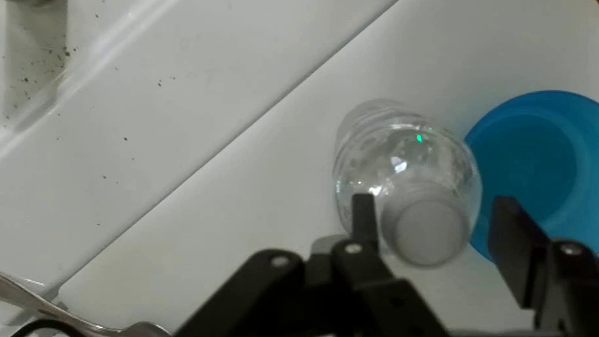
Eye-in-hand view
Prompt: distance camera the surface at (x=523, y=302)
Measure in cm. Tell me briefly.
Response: The surface at (x=523, y=302) has a depth from the camera of 13.3 cm.

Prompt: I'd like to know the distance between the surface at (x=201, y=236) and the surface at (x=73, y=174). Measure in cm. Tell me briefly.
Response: Measured in 3D, the distance from the surface at (x=201, y=236) to the surface at (x=73, y=174) is 10.4 cm.

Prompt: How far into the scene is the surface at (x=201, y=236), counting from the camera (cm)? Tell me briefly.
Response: From where the picture was taken, the surface at (x=201, y=236) is about 37.1 cm away.

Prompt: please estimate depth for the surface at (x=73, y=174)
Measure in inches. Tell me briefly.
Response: The range from the camera to the surface at (x=73, y=174) is 14.7 in.

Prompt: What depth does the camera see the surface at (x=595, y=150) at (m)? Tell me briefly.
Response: The surface at (x=595, y=150) appears at a camera distance of 0.315 m.

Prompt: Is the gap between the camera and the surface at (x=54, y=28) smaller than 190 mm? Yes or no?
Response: no

